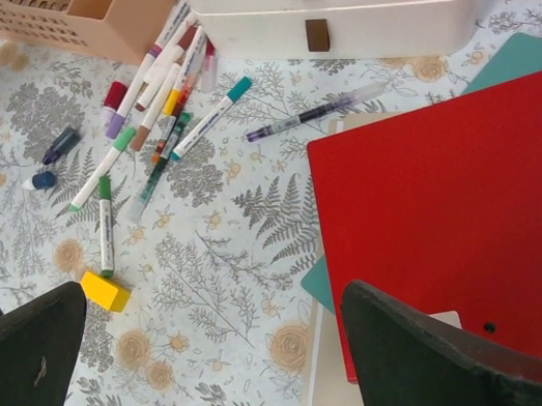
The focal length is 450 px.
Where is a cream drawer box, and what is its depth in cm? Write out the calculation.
Position in the image: (420, 28)
Edges: (213, 43), (476, 18)
Apparent size = √((476 - 213)² + (43 - 18)²) = 264 px
Physical size ≈ 25.9 cm
Depth = focal length · physical size / apparent size = 450 · 25.9 / 264 = 44.1 cm
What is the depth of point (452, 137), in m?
0.394
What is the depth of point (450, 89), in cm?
42.1
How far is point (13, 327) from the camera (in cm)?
10.0
